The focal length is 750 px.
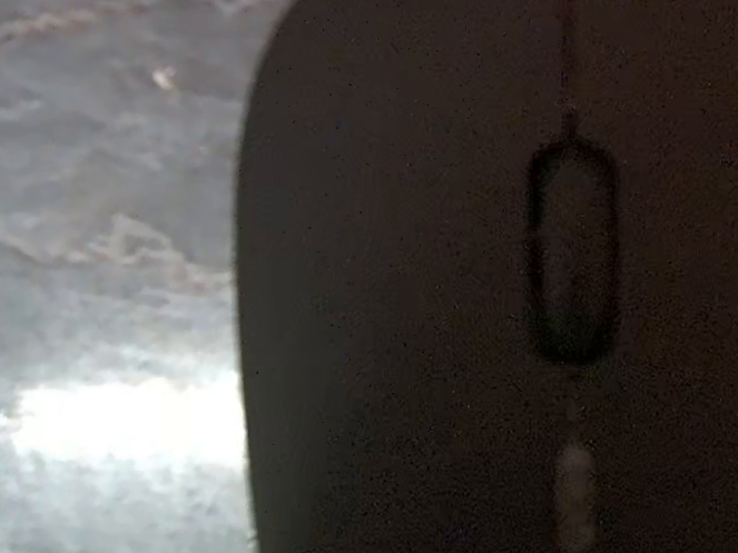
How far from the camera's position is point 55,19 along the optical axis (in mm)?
81

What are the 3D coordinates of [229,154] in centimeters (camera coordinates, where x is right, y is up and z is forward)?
(-1.3, 1.2, 8.2)

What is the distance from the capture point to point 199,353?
9.1cm

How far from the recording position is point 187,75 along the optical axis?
8.0 centimetres

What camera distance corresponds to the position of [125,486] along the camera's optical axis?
10.0 cm

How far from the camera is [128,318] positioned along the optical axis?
0.300 feet

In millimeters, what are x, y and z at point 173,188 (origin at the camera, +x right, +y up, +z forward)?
(-19, 9, 85)

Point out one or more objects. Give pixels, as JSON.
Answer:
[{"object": "mouse", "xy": [564, 277]}]

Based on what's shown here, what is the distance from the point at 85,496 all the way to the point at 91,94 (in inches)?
1.79

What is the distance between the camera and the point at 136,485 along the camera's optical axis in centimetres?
10.0

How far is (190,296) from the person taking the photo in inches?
3.50

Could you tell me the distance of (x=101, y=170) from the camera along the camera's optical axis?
85 millimetres
